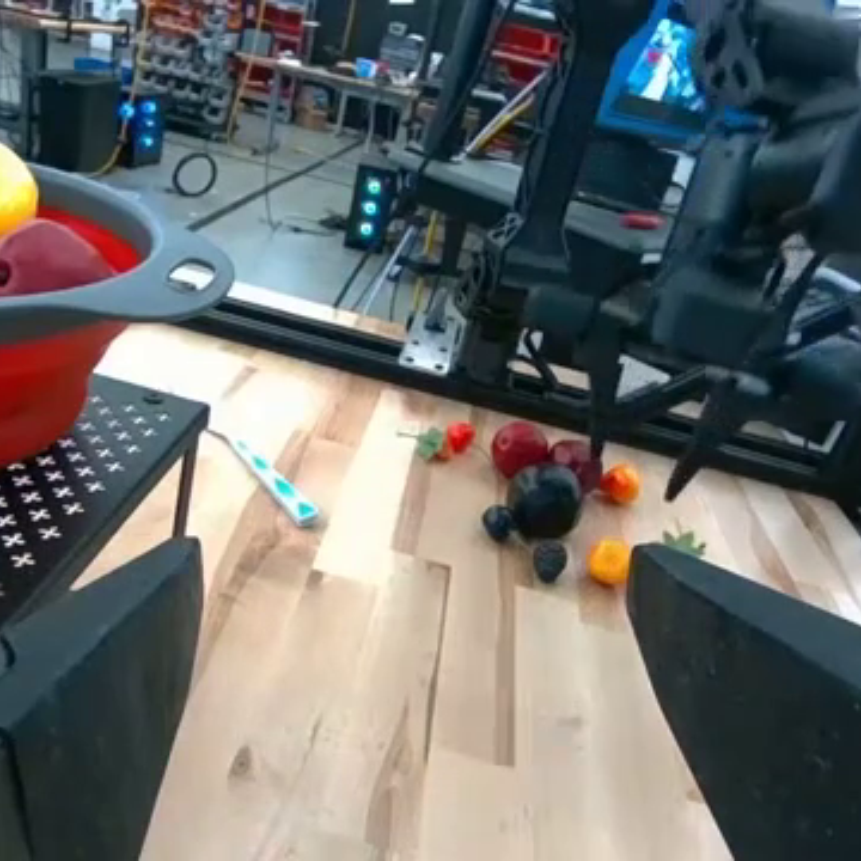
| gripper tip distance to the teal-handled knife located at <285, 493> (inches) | 15.6 |
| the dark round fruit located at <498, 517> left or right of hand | right |
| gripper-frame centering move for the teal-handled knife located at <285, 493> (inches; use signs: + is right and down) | [-2.1, 5.9] |
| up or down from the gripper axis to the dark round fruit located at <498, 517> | down |
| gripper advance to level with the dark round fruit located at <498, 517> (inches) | 14.4 |
